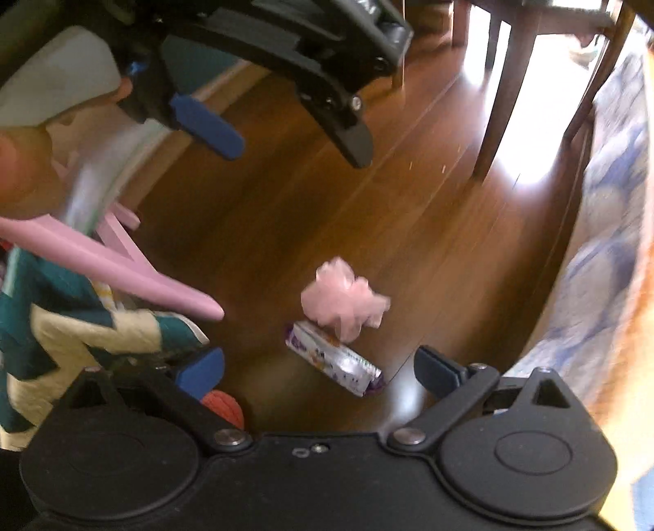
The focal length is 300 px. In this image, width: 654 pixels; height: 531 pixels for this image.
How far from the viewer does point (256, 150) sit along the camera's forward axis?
2.392 feet

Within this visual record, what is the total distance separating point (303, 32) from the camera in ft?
0.198

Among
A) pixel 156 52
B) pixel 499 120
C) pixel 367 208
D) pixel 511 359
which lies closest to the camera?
pixel 156 52

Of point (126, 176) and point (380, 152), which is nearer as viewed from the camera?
point (126, 176)

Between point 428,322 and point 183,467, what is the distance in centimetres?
53.6

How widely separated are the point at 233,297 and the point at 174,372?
554 mm

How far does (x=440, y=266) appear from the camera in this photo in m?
0.552

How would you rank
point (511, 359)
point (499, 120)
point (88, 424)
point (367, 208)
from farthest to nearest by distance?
1. point (367, 208)
2. point (511, 359)
3. point (499, 120)
4. point (88, 424)

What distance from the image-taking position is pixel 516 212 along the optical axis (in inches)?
21.54

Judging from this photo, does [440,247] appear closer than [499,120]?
No

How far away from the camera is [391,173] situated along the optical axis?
62.9 cm

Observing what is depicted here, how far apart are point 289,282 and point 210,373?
0.498 meters

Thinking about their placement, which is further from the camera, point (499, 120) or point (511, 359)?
point (511, 359)

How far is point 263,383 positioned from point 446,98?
2.723 ft

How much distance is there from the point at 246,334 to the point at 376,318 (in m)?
0.265

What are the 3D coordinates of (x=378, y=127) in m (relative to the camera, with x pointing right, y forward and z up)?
(0.144, 0.673, 0.368)

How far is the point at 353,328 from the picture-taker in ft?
1.629

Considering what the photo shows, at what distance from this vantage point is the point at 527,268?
1.678 ft

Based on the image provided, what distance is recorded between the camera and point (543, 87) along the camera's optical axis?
2.044ft

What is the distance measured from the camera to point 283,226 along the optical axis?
25.39 inches

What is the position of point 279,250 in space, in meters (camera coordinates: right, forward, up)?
(-0.084, 0.631, 0.056)

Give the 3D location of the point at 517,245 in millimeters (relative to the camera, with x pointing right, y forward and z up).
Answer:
(406, 528, 67)

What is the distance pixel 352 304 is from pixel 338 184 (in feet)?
0.957
